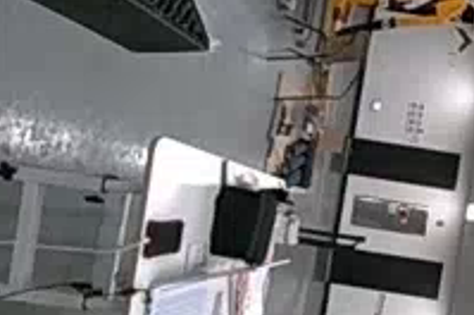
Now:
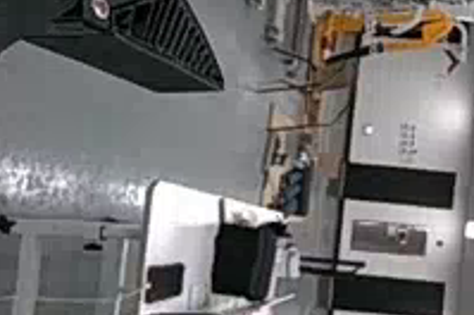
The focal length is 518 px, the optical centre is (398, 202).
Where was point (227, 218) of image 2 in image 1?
[229, 180]
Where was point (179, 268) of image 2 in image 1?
[179, 225]
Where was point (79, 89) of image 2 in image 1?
[87, 43]
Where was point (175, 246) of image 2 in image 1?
[175, 205]
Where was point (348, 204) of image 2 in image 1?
[351, 179]
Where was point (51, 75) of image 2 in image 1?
[58, 26]
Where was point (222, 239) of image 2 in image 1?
[223, 201]
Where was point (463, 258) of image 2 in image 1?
[462, 240]
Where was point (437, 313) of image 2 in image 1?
[433, 293]
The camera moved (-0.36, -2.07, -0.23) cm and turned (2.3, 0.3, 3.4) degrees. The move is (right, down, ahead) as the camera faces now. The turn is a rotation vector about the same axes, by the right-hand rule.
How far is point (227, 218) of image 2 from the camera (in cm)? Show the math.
In image 1: (229, 180)
Lens distortion: small
With the camera's turn undone = (229, 180) rotated by (-2.3, -0.3, -3.4) degrees = (226, 211)
Shift in y = 211 − 218 = -7 px, too small to triangulate
Depth by eye ≈ 151.8 cm
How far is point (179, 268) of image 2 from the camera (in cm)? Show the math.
In image 1: (179, 225)
Lens distortion: small
With the camera's turn undone = (179, 225) rotated by (-2.3, -0.3, -3.4) degrees = (177, 259)
Shift in y = 259 − 268 = -9 px, too small to triangulate
Depth by eye ≈ 122.0 cm
